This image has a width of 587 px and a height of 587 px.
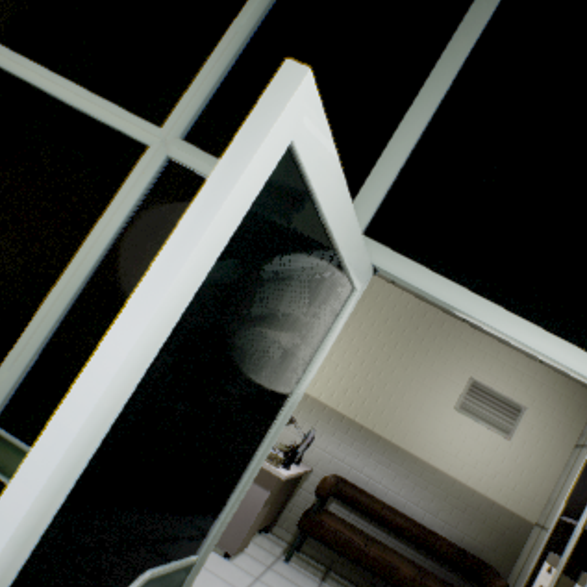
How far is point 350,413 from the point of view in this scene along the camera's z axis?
23.0 feet

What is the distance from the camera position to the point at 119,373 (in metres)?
0.92

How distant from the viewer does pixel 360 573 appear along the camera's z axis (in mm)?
6519

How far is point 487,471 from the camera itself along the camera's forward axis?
656 cm

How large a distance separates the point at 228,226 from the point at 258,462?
992mm

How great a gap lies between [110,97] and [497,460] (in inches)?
233

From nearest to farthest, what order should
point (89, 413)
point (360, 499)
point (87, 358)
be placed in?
1. point (89, 413)
2. point (87, 358)
3. point (360, 499)

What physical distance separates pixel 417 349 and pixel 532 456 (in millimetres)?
1835

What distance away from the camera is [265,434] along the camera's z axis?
1781mm

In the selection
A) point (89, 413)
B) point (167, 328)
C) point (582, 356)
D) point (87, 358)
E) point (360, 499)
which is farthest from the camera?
point (360, 499)

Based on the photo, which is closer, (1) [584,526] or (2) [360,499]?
(1) [584,526]

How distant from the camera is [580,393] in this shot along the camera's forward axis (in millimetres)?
6611

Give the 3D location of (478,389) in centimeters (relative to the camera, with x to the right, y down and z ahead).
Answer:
(224, 117, 681)

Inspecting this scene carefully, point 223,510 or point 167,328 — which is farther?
point 223,510

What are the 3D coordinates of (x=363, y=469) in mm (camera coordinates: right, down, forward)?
(858, 2090, 6807)

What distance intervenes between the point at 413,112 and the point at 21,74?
4.52 ft

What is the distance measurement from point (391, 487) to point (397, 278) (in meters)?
5.44

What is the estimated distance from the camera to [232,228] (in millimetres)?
1015

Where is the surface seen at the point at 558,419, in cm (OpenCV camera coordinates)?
(314, 150, 658)

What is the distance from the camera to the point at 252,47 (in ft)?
7.12

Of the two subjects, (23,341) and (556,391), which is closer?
(23,341)

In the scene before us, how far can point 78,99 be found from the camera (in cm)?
219

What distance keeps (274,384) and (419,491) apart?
18.4 ft
